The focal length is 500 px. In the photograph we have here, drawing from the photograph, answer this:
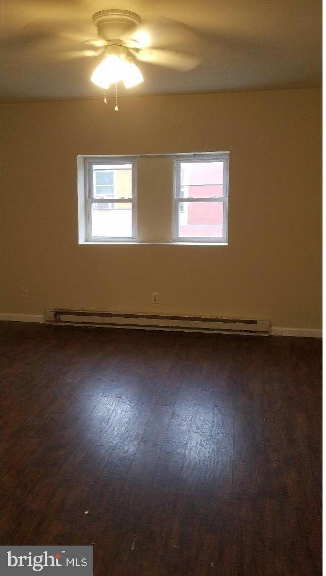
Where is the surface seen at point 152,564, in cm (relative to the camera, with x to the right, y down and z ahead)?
(-4, 109, 200)

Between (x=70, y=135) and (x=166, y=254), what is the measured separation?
1722 mm

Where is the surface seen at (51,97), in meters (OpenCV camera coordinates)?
(-1.20, -2.04, 5.43)

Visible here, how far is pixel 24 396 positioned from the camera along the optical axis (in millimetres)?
3723

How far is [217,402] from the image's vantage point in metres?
3.65

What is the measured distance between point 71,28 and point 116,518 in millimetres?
2981

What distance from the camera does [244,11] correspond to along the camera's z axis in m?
3.07

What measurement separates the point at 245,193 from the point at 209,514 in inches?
146

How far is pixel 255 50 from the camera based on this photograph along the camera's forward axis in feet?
12.4

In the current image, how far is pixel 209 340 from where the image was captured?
208 inches

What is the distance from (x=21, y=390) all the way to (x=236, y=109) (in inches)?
138

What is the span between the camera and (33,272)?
596cm

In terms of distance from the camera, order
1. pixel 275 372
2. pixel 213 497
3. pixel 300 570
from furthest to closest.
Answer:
pixel 275 372, pixel 213 497, pixel 300 570

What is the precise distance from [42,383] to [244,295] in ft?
8.07

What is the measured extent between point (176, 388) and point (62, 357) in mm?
1300

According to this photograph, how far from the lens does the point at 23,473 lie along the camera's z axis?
2.65 meters

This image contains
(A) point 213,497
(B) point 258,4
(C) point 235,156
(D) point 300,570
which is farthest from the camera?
(C) point 235,156

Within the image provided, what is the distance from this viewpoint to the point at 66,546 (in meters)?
2.09

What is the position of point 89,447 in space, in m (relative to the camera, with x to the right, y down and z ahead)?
(-0.43, 0.93, 2.93)

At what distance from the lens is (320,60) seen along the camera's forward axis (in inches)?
161

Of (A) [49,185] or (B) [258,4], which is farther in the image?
(A) [49,185]

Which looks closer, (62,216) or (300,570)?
(300,570)

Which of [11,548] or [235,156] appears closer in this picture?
[11,548]
